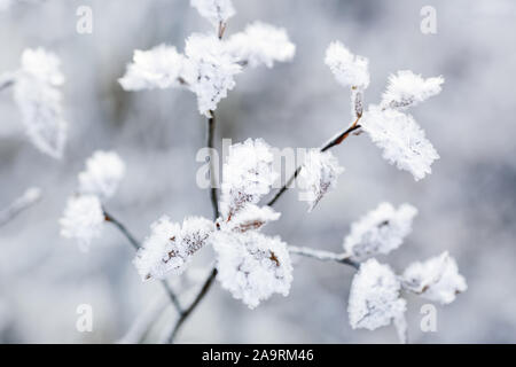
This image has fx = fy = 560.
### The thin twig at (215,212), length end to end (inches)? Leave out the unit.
4

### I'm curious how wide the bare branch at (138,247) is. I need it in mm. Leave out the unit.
2

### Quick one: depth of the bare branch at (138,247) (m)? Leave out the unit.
0.20

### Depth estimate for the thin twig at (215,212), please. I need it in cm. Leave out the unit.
19

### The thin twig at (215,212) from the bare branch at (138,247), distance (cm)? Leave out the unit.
4

